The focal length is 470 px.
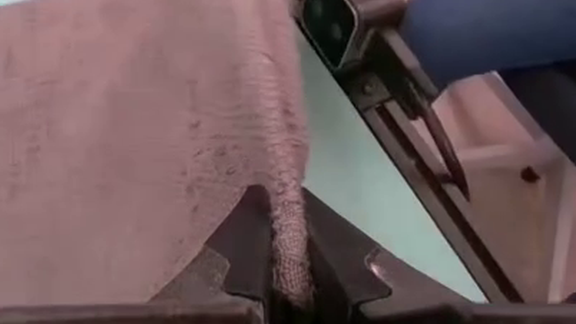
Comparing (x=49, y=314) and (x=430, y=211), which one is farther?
(x=430, y=211)

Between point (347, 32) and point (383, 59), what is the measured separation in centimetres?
2.2

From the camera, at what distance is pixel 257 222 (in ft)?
0.282

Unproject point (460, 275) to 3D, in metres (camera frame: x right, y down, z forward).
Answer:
(0.076, 0.051, 0.221)

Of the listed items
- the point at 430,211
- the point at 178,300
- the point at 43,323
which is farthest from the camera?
the point at 430,211

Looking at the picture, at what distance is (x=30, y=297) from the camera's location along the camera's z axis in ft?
0.611

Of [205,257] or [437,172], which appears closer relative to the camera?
[205,257]

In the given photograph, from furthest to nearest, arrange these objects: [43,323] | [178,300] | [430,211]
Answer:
[430,211], [178,300], [43,323]

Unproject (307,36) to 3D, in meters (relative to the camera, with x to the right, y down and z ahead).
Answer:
(0.011, -0.074, 0.272)

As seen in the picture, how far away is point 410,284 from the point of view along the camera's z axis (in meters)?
0.066

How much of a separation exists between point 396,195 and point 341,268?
17.3 cm

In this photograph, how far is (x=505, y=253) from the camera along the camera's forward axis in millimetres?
237

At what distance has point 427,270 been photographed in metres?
0.221

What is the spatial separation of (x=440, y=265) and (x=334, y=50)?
0.118 metres

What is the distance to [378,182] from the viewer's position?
24.1 centimetres

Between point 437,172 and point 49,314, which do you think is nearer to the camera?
point 49,314

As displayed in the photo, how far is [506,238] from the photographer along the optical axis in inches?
9.69

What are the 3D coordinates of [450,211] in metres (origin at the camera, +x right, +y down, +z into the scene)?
(0.078, 0.024, 0.237)

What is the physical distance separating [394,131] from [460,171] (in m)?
0.038

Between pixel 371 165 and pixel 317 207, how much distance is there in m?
0.154

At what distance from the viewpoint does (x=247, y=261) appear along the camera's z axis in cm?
7.1

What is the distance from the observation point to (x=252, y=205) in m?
0.094
